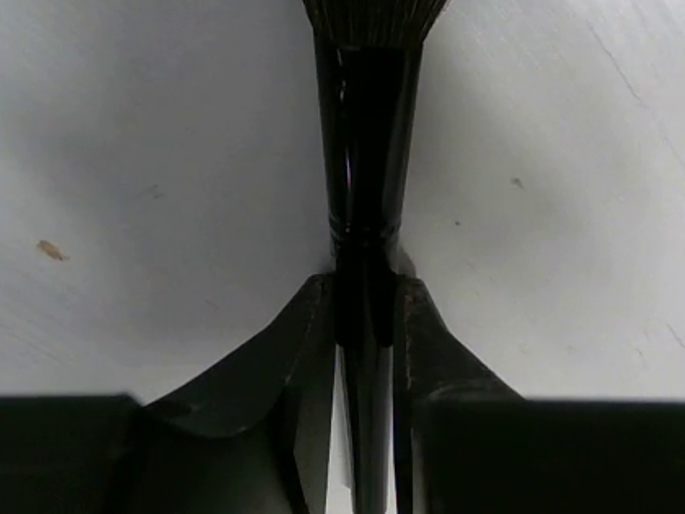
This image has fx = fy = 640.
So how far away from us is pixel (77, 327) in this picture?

around 16.0 cm

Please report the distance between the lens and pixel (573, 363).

around 17.0 cm

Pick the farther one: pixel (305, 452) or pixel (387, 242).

pixel (387, 242)

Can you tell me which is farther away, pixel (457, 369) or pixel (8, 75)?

pixel (8, 75)

